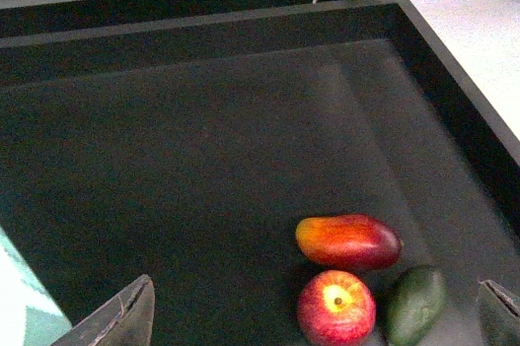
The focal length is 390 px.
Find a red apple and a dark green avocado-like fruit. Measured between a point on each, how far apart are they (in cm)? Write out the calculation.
Red apple: at (336, 311), depth ≈ 38.7 cm
Dark green avocado-like fruit: at (411, 307), depth ≈ 40.6 cm
Difference across the image ≈ 8.1 cm
Depth difference = 40.6 − 38.7 = 1.9 cm
Straight-line distance = √(difference across the image² + depth difference²) = √(8.1² + 1.9²) = 8.3 cm
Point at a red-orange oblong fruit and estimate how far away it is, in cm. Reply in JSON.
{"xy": [348, 241], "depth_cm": 45.3}
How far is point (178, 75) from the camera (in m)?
0.684
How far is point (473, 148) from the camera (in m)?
0.578
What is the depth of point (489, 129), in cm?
54.0
